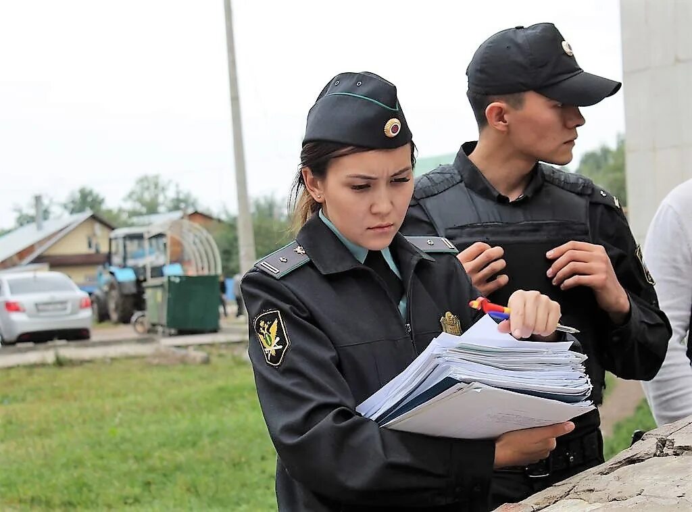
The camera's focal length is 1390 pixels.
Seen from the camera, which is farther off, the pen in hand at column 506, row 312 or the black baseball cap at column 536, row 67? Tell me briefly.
Probably the black baseball cap.
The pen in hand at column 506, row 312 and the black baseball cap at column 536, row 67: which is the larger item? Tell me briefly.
The black baseball cap, at its longest.
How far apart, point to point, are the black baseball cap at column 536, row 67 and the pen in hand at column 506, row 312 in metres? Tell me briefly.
roughly 0.6 metres
